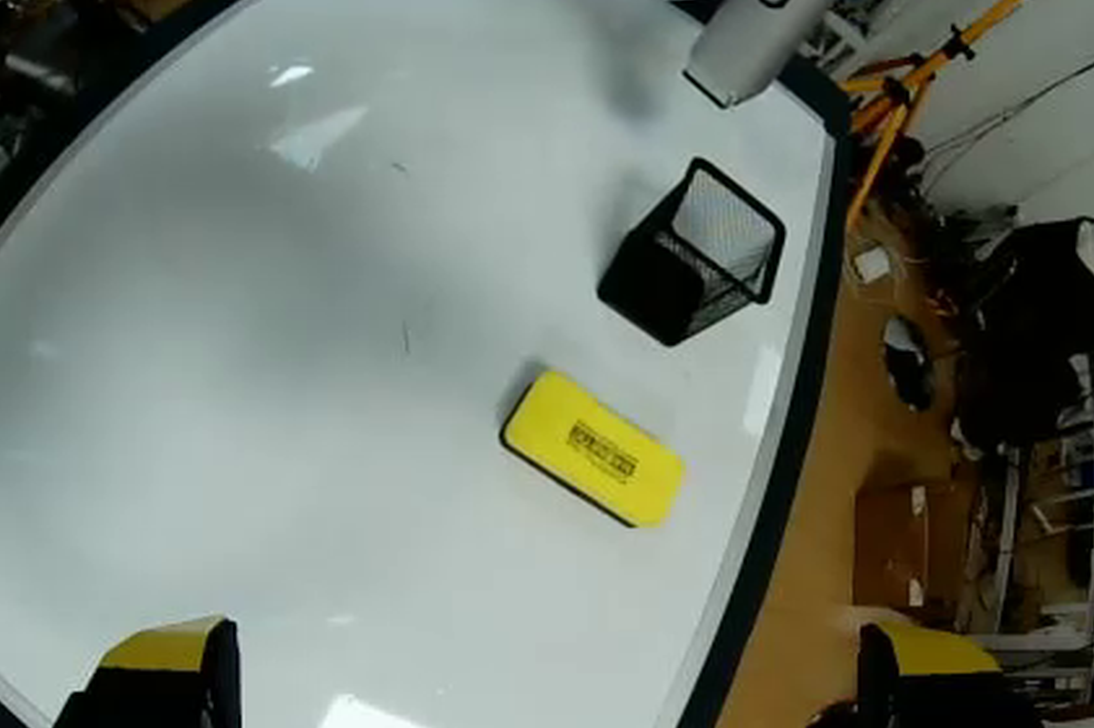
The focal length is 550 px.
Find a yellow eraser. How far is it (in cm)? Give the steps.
Pixel: (562, 427)
Edge pixels: (520, 400), (671, 501)
Size in the image = √((671 - 520)² + (501 - 400)²) = 182 px
True size ≈ 11.1 cm
Depth = focal length × true size / size in the image = 550 × 11.1 / 182 = 33.5 cm
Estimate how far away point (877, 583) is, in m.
1.323
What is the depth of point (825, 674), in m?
1.299
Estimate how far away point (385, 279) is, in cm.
32.4
